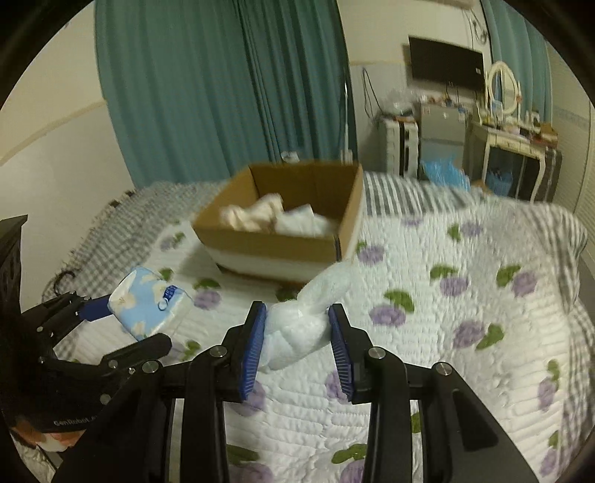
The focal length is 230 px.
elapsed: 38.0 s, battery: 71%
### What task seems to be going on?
The robot seems to be moving small items into or out of an open box on a bed.

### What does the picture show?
Black robotic grippers hold a white plastic bundle and a small patterned packet over a floral bedspread, with an open box holding white items behind them.

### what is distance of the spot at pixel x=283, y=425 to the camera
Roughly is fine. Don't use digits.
Seven inches

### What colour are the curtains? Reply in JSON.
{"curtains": "teal"}

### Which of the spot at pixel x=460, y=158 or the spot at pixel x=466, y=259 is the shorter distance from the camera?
The spot at pixel x=466, y=259

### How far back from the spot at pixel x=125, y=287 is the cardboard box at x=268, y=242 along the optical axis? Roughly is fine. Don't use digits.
Five inches

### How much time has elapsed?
38.0 s

